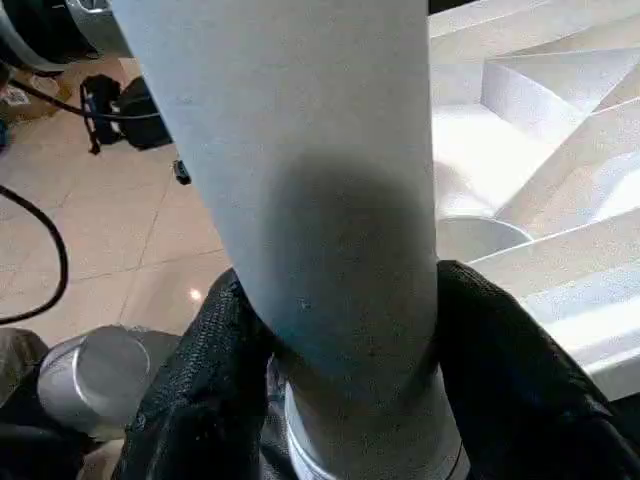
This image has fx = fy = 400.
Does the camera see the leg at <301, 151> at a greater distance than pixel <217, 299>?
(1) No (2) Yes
(1) No

